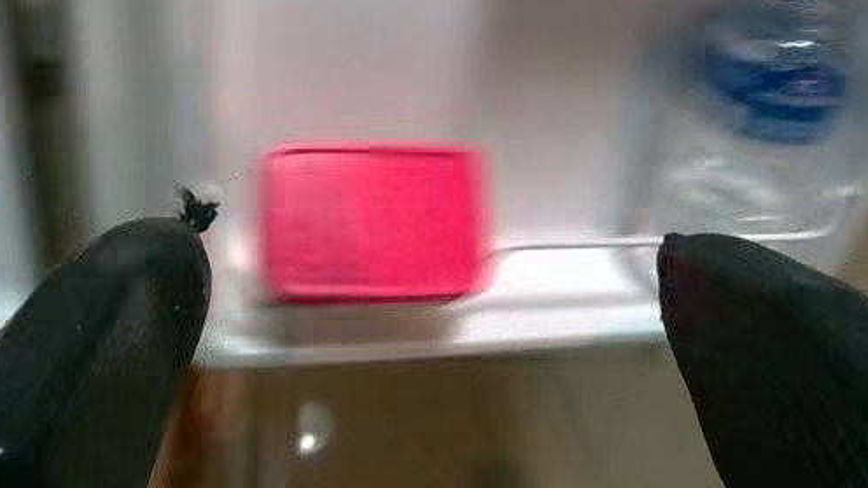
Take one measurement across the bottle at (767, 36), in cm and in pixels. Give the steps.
Real size ≈ 5.9 cm
Edge pixels: (694, 19), (850, 57)
Size in pixels = √((850 - 694)² + (57 - 19)²) = 161 px
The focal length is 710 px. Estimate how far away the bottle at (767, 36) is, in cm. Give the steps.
Depth = focal length × real size / size in pixels = 710 × 5.9 / 161 = 26.0 cm
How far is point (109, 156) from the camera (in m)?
0.249
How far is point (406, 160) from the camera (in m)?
0.230
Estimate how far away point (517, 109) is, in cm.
28.3
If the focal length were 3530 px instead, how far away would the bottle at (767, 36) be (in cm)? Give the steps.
Depth = focal length × real size / size in pixels = 3530 × 5.9 / 161 = 129.4 cm
